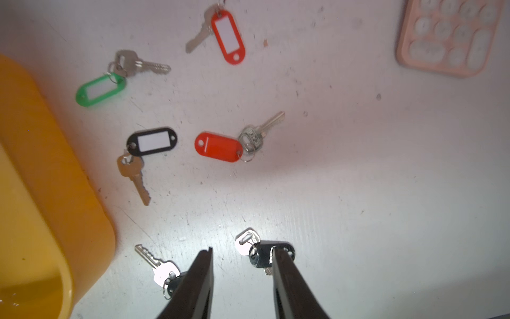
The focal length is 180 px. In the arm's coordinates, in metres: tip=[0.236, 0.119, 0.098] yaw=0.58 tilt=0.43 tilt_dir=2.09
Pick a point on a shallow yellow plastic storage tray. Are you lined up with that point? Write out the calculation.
Shallow yellow plastic storage tray: pixel (57, 237)
Going straight down, the gripper lands at: (244, 207)
Offset right in the image ≈ -0.134 m
Offset up in the image ≈ -0.004 m
Image right, in the arm's axes = (cos(yaw), sin(yaw)) = (cos(0.58), sin(0.58)) = (0.836, 0.548)
Image up, in the arm's axes = (-sin(yaw), cos(yaw)) = (-0.548, 0.836)
Move = offset right × image right + offset up × image up = -0.134 × (0.836, 0.548) + (-0.004) × (-0.548, 0.836) = (-0.110, -0.077) m
Goal = tip + move = (0.236, 0.119) + (-0.110, -0.077) = (0.126, 0.042) m
Distance to move = √((-0.110)² + (-0.077)²) = 0.134 m
Lined up (within 0.02 m)? 0.134 ≥ 0.02, so no
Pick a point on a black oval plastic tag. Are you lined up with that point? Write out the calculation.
Black oval plastic tag: pixel (153, 141)
Going straight down, the gripper lands at: (244, 207)
Offset right in the image ≈ -0.093 m
Offset up in the image ≈ 0.064 m
Image right, in the arm's axes = (cos(yaw), sin(yaw)) = (cos(0.58), sin(0.58)) = (0.836, 0.548)
Image up, in the arm's axes = (-sin(yaw), cos(yaw)) = (-0.548, 0.836)
Move = offset right × image right + offset up × image up = -0.093 × (0.836, 0.548) + 0.064 × (-0.548, 0.836) = (-0.113, 0.003) m
Goal = tip + move = (0.236, 0.119) + (-0.113, 0.003) = (0.123, 0.122) m
Distance to move = √((-0.113)² + 0.003²) = 0.113 m
Lined up (within 0.02 m)? 0.113 ≥ 0.02, so no
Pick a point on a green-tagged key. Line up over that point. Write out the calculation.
Green-tagged key: pixel (100, 89)
Going straight down, the gripper lands at: (244, 207)
Offset right in the image ≈ -0.145 m
Offset up in the image ≈ 0.111 m
Image right, in the arm's axes = (cos(yaw), sin(yaw)) = (cos(0.58), sin(0.58)) = (0.836, 0.548)
Image up, in the arm's axes = (-sin(yaw), cos(yaw)) = (-0.548, 0.836)
Move = offset right × image right + offset up × image up = -0.145 × (0.836, 0.548) + 0.111 × (-0.548, 0.836) = (-0.182, 0.013) m
Goal = tip + move = (0.236, 0.119) + (-0.182, 0.013) = (0.054, 0.132) m
Distance to move = √((-0.182)² + 0.013²) = 0.182 m
Already lined up (within 0.02 m)? 0.182 ≥ 0.02, so no
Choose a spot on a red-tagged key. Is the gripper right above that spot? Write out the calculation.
Red-tagged key: pixel (216, 146)
Going straight down, the gripper lands at: (244, 207)
Offset right in the image ≈ -0.030 m
Offset up in the image ≈ 0.059 m
Image right, in the arm's axes = (cos(yaw), sin(yaw)) = (cos(0.58), sin(0.58)) = (0.836, 0.548)
Image up, in the arm's axes = (-sin(yaw), cos(yaw)) = (-0.548, 0.836)
Move = offset right × image right + offset up × image up = -0.030 × (0.836, 0.548) + 0.059 × (-0.548, 0.836) = (-0.057, 0.033) m
Goal = tip + move = (0.236, 0.119) + (-0.057, 0.033) = (0.179, 0.152) m
Distance to move = √((-0.057)² + 0.033²) = 0.066 m
Lined up (within 0.02 m)? 0.066 ≥ 0.02, so no
